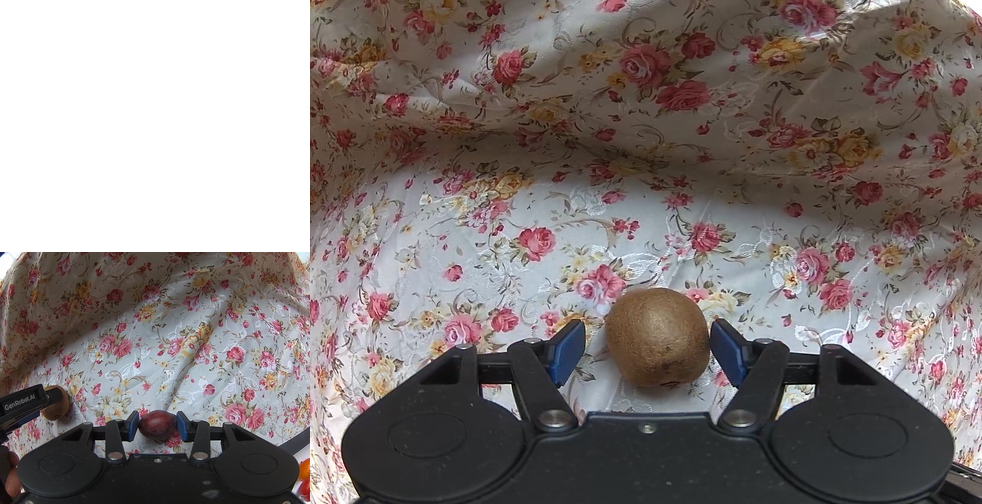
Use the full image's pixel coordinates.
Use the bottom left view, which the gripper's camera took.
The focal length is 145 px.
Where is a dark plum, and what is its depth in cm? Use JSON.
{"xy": [157, 425], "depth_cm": 12.2}
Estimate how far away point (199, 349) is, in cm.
17.7
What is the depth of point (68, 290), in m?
0.14
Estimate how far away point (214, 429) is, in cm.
9.1
